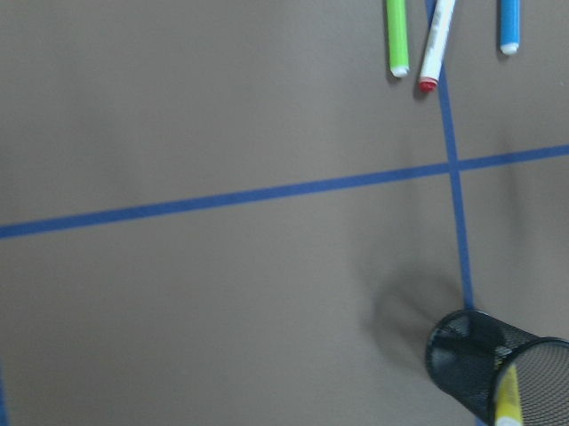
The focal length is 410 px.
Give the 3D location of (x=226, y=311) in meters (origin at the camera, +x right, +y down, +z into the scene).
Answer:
(-0.050, 0.083, 0.356)

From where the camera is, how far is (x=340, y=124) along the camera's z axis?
37.4 centimetres

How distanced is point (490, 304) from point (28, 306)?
410 mm

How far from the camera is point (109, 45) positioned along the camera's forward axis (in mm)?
341

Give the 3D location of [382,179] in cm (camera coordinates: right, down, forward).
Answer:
(9.0, -3.2, 38.0)

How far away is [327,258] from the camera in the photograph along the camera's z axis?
0.371m

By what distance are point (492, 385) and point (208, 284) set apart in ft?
0.811

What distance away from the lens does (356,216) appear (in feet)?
1.234

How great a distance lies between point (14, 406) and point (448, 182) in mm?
420

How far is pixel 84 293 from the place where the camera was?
337 millimetres

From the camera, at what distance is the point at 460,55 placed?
39.3 centimetres

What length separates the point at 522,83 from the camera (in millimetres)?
405

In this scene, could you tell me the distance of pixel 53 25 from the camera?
33.4 cm

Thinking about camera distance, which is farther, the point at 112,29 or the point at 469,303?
the point at 469,303

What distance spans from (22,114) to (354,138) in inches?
10.93

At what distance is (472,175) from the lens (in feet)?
1.297

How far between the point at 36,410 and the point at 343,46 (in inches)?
15.90

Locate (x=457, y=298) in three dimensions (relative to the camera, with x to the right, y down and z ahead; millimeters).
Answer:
(165, 80, 393)

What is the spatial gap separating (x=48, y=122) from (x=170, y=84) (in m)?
0.102

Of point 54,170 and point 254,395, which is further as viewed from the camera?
point 254,395

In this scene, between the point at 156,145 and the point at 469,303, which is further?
the point at 469,303
